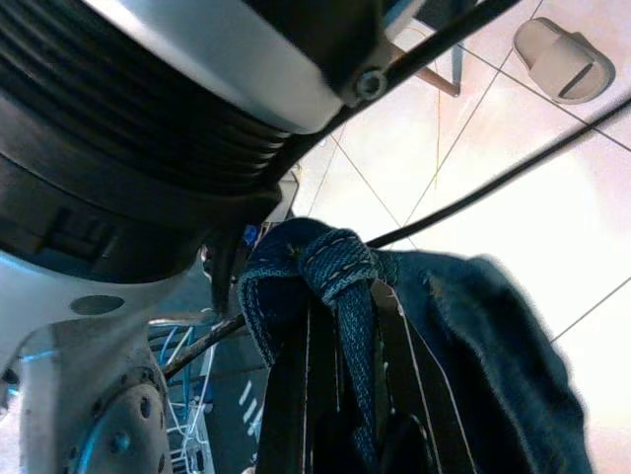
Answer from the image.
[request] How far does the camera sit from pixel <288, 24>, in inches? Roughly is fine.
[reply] About 3in.
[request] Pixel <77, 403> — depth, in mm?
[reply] Approximately 137mm.
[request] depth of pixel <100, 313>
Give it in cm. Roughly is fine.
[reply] 11cm, roughly.
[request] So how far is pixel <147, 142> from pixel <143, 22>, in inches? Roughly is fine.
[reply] Best guess: 1in.
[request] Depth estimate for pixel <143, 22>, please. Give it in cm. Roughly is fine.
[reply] 8cm, roughly.
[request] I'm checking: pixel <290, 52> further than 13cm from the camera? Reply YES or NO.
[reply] NO
